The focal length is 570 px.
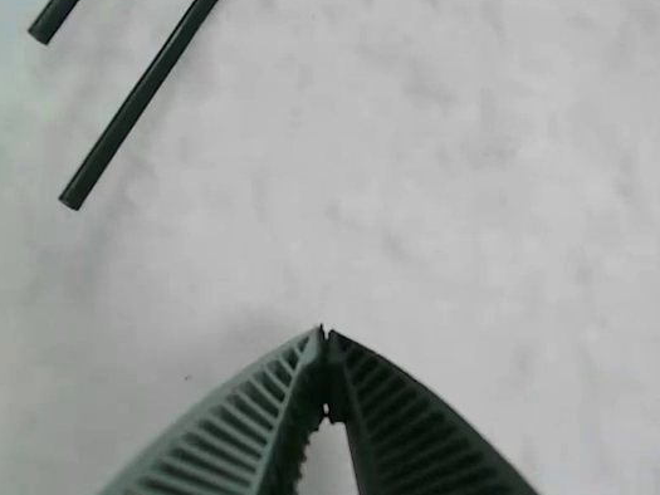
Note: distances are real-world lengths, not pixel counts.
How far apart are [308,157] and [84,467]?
9.2 cm

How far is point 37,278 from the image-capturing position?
14.7cm

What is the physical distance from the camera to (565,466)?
0.404 ft

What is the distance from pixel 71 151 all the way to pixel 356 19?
0.079 m

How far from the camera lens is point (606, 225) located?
0.409ft

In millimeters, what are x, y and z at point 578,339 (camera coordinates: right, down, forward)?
(54, 20, 124)

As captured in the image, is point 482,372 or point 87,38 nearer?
point 482,372

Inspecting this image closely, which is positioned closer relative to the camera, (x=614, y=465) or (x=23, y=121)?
(x=614, y=465)

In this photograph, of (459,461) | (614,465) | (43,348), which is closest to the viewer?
(459,461)

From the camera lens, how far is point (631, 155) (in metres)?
0.125

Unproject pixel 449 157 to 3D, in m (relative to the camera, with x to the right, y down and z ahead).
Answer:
(0.028, -0.021, 0.131)

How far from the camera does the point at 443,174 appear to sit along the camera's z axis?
13.1 centimetres

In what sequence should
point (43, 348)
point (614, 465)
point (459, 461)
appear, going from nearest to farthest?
point (459, 461) → point (614, 465) → point (43, 348)

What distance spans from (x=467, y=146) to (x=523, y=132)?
1.3cm

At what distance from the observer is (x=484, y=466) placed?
0.089 m

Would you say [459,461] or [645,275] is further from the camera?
[645,275]

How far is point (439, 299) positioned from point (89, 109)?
3.93 inches

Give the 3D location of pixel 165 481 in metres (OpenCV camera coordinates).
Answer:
(-0.025, 0.036, 0.089)

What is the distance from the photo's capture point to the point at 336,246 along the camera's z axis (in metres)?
0.134

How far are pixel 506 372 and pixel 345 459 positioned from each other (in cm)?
4.1

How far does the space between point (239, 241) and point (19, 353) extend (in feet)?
0.205

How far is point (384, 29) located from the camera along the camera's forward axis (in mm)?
136

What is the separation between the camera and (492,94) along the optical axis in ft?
0.429
